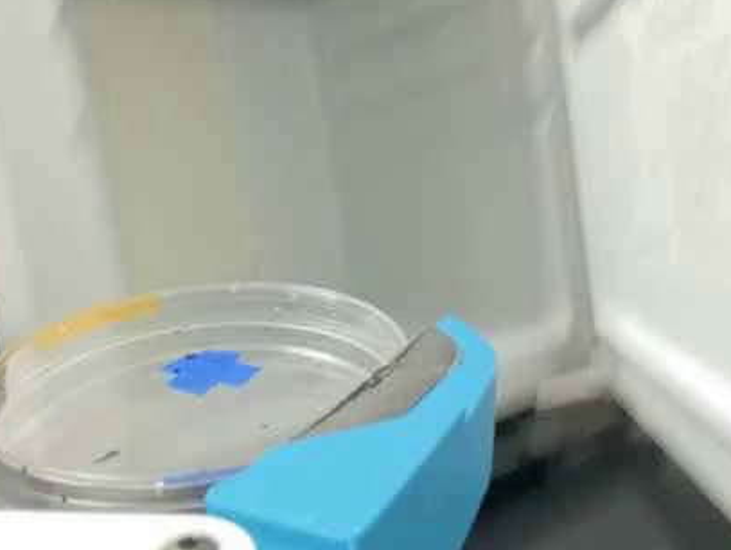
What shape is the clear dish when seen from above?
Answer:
The clear dish is round.
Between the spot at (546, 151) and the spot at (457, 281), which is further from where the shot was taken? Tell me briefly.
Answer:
I'd go with the spot at (457, 281).
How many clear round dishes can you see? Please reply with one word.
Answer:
One
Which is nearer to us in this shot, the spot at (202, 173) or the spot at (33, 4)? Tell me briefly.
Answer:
Looks like the spot at (33, 4).
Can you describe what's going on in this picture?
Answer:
A bright blue gripper finger with a grey inner pad is next to a clear, shallow round dish marked with blue and yellow-orange patches. Behind them are pale, blurry white and greyish walls, with a dark area at the lower right.
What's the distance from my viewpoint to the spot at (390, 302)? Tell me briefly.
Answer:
That's 26.2in.
